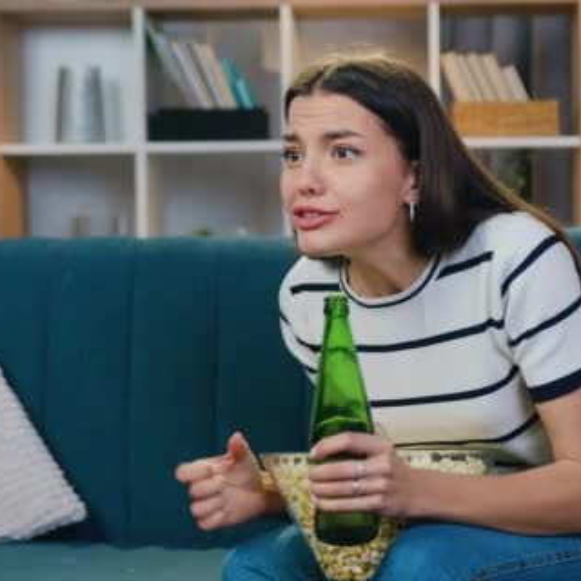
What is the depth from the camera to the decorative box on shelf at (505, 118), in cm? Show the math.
Opposite edges: (452, 119), (560, 117)
Physical span across the line of sight ≈ 26.4 cm
Span in the image = √((560 − 452)² + (119 − 117)²) = 108 px
Focal length ≈ 1420 px
Depth = focal length × physical span / span in the image = 1420 × 26.4 / 108 = 347.1 cm
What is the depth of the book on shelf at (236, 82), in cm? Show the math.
Opposite edges: (228, 58), (249, 108)
Physical span across the line of sight ≈ 13.7 cm
Span in the image = √((249 − 228)² + (108 − 58)²) = 54 px
Depth = focal length × physical span / span in the image = 1420 × 13.7 / 54 = 360.3 cm
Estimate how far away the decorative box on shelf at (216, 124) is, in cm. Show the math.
Opposite edges: (147, 124), (269, 124)
Physical span across the line of sight ≈ 30.5 cm
Span in the image = 269 − 147 = 122 px
Depth = focal length × physical span / span in the image = 1420 × 30.5 / 122 = 355.0 cm
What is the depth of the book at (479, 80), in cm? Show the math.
Opposite edges: (470, 53), (490, 101)
Physical span across the line of sight ≈ 12.9 cm
Span in the image = √((490 − 470)² + (101 − 53)²) = 52 px
Depth = focal length × physical span / span in the image = 1420 × 12.9 / 52 = 352.3 cm
